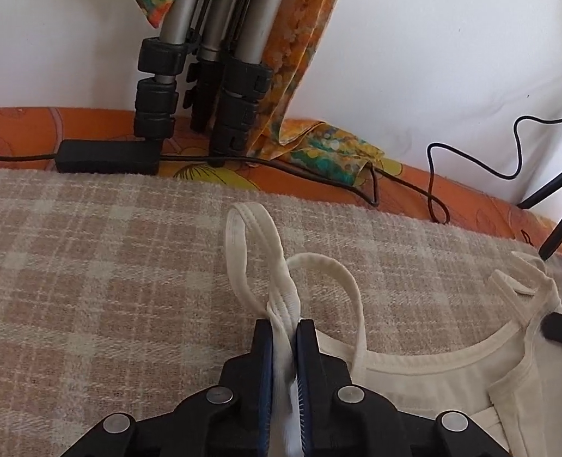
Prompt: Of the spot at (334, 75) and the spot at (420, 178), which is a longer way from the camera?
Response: The spot at (420, 178) lies farther out.

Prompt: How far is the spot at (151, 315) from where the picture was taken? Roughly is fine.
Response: I'd say 13 cm.

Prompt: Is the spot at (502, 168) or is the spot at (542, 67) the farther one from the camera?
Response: I think the spot at (502, 168).

